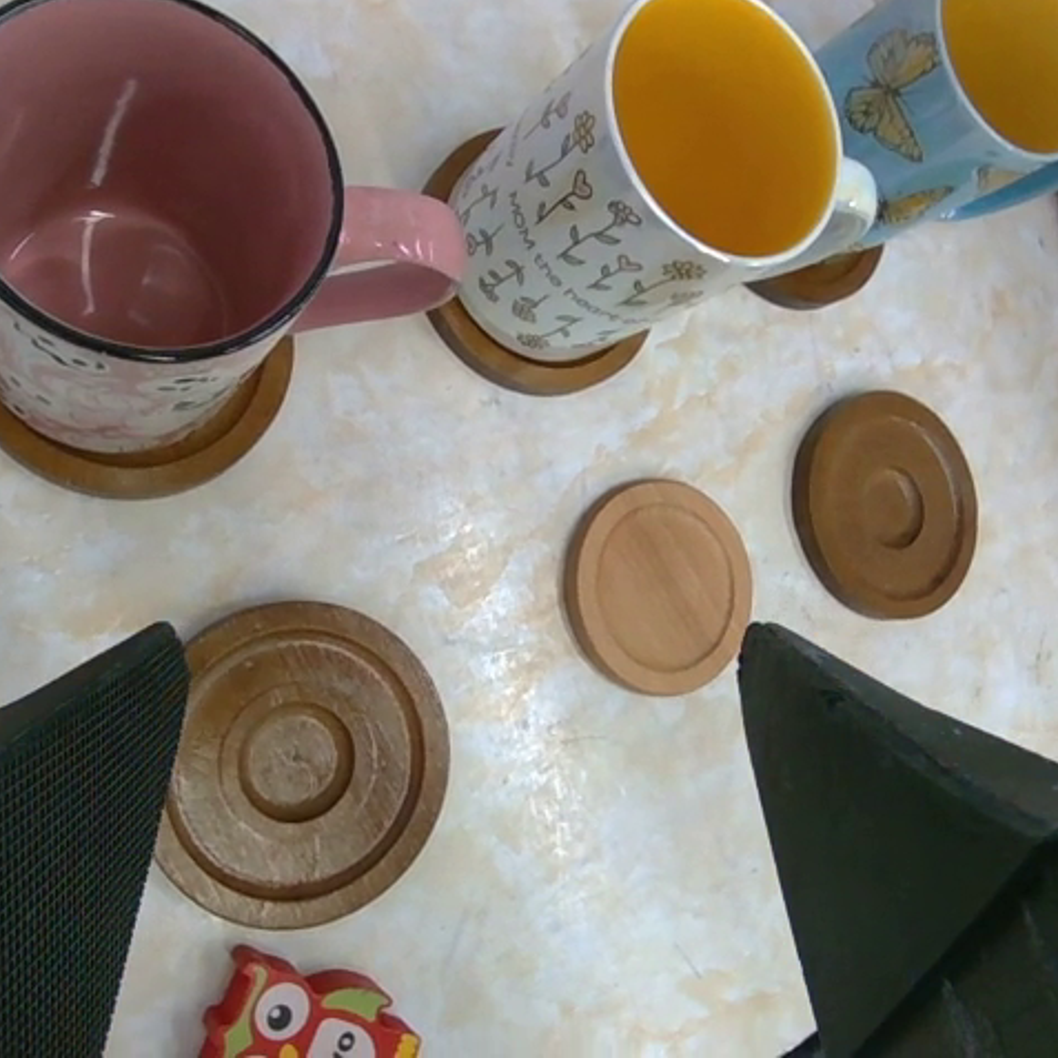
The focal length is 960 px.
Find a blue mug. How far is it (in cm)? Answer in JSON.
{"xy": [945, 125], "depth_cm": 33.7}
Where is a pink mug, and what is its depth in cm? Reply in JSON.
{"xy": [154, 220], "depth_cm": 31.2}
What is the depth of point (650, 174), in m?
0.341
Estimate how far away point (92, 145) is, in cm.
26.4
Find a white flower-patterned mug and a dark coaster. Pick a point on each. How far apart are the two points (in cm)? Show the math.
White flower-patterned mug: at (606, 260), depth ≈ 29.2 cm
Dark coaster: at (879, 471), depth ≈ 45.4 cm
Difference across the image ≈ 16.4 cm
Depth difference = 45.4 - 29.2 = 16.2 cm
Straight-line distance = sqrt(difference across the image^2 + depth difference^2) = sqrt(16.4^2 + 16.2^2) = 23.1 cm
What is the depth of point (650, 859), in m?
0.388
